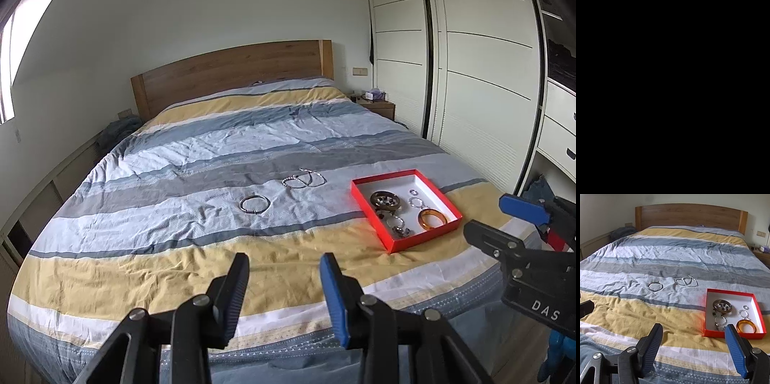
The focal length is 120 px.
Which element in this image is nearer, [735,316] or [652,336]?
[652,336]

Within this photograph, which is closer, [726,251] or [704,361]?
[704,361]

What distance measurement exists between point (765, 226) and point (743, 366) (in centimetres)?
234.2

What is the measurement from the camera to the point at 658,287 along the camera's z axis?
57.3cm

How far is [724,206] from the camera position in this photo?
1.52m

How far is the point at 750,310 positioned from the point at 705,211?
176.5 centimetres

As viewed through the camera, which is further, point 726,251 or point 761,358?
point 726,251

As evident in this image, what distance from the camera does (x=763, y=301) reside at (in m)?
0.45

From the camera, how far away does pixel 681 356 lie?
291 millimetres

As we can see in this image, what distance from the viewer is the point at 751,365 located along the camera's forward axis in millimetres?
58

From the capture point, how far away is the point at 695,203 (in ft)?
5.20

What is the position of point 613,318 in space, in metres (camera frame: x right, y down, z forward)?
(-0.229, 0.103, 0.406)

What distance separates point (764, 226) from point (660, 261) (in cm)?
194.8

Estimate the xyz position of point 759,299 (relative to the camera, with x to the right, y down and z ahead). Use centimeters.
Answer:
(37.7, 4.5, 46.4)

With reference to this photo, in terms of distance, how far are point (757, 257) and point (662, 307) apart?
5.602 feet

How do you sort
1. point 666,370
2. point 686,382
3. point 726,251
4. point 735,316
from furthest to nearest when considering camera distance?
point 726,251
point 735,316
point 666,370
point 686,382

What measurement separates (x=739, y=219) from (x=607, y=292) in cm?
198.5

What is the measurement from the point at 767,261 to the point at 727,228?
0.82m

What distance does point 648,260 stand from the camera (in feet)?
2.78

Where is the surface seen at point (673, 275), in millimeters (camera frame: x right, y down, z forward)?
(-6, -73, 651)

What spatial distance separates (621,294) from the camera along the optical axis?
52.9 centimetres

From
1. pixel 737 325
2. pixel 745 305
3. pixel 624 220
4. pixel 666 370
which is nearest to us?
pixel 666 370

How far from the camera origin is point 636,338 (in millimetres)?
347
